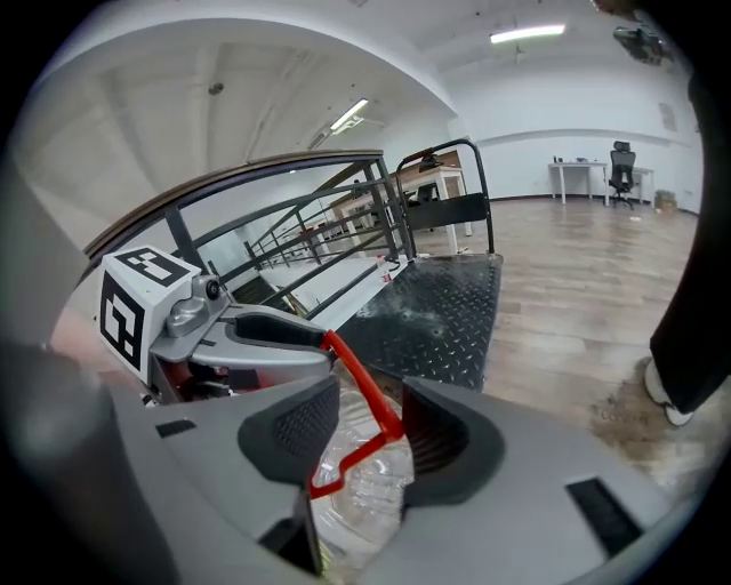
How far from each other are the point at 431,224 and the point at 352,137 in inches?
225.08

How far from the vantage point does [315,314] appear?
2.880ft

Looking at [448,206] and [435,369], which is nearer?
[435,369]

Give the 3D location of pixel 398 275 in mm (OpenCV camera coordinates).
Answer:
(182, -108, 1070)

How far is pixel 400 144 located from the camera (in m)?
3.836

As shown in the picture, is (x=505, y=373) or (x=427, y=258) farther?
(x=427, y=258)

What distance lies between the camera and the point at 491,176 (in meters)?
3.056

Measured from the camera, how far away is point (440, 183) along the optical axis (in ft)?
3.669

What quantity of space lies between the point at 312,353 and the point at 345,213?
198.8 centimetres

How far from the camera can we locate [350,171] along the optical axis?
128.9 centimetres

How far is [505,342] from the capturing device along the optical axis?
58.6cm

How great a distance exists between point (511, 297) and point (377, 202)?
3.836ft

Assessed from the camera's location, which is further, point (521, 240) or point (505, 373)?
point (521, 240)

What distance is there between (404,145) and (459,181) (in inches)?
141.62

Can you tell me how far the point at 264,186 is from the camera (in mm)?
5064

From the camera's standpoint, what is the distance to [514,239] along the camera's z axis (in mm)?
1346

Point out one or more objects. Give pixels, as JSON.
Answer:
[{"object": "water jug", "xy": [366, 486]}]

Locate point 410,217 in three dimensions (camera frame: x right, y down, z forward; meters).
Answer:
(0.265, -0.481, 1.038)
